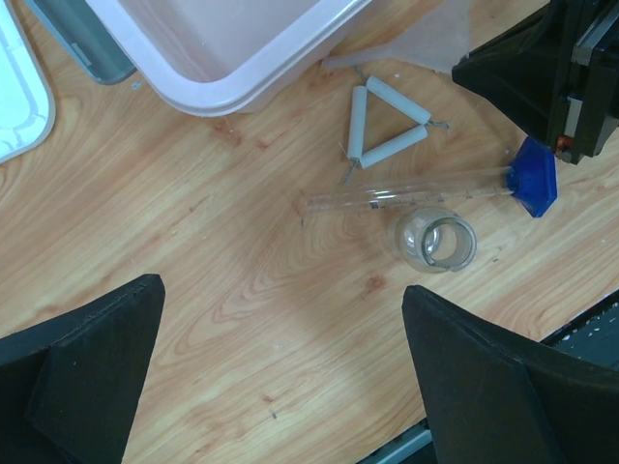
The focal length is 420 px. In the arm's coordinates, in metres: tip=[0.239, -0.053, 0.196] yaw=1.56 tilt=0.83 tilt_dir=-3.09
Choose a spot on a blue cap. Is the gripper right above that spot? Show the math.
Blue cap: pixel (533, 176)
Spot straight below the gripper: (301, 249)
Error right in the image ≈ 0.158 m
Error up in the image ≈ 0.055 m
Image right, in the arm's axes = (cos(yaw), sin(yaw)) = (cos(1.56), sin(1.56)) = (0.011, 1.000)
Image up, in the arm's axes = (-sin(yaw), cos(yaw)) = (-1.000, 0.011)
Move = error right × image right + error up × image up = 0.158 × (0.011, 1.000) + 0.055 × (-1.000, 0.011) = (-0.053, 0.159) m
New position = tip + move = (0.239, -0.053) + (-0.053, 0.159) = (0.186, 0.106) m
Length of the move = √((-0.053)² + 0.159²) = 0.168 m
Lined up (within 0.02 m)? 0.168 ≥ 0.02, so no
